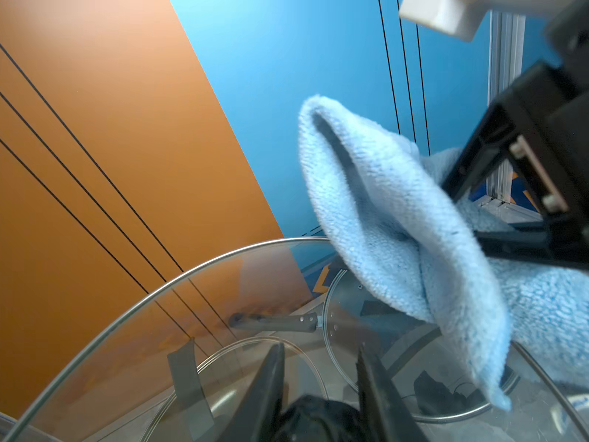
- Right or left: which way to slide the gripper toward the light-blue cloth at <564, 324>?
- Right
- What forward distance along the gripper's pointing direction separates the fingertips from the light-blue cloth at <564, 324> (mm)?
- About 7 mm
